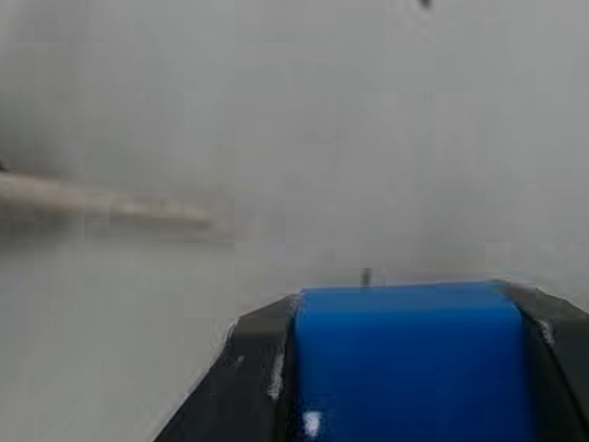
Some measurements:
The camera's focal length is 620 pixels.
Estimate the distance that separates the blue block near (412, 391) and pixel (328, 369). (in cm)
roughly 1.1 cm
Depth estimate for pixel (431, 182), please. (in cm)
roughly 11.7 cm
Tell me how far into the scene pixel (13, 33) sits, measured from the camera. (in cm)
roughly 15.5 cm
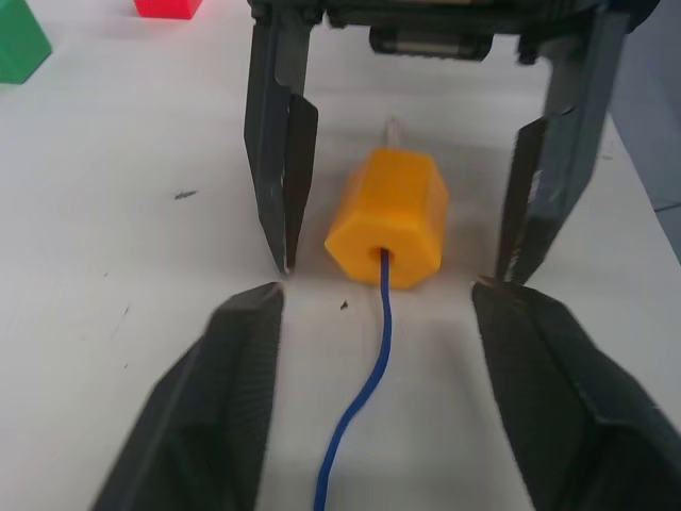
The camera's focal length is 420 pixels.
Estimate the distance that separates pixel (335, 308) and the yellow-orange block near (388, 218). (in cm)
roughly 3.1 cm
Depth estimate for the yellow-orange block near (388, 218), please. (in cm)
roughly 10.2 cm
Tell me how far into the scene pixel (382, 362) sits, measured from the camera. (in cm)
roughly 10.8 cm
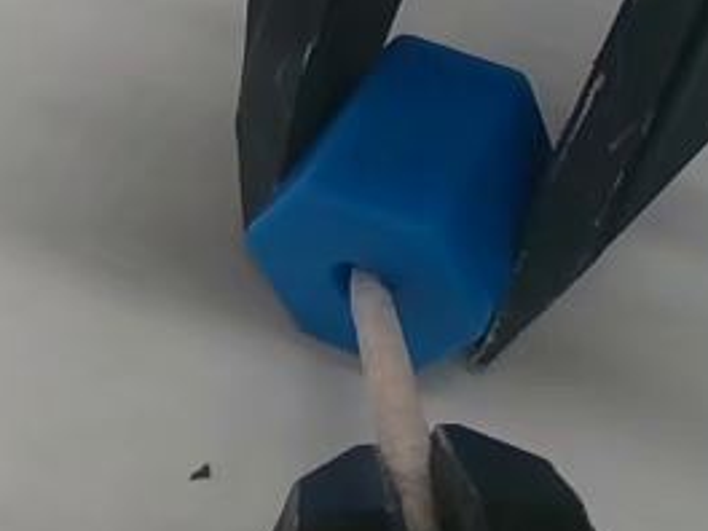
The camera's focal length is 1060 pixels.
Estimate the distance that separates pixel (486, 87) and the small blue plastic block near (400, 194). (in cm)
roughly 2.2 cm
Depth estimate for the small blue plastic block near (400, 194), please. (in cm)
roughly 11.5 cm
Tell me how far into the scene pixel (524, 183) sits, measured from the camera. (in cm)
roughly 12.6 cm
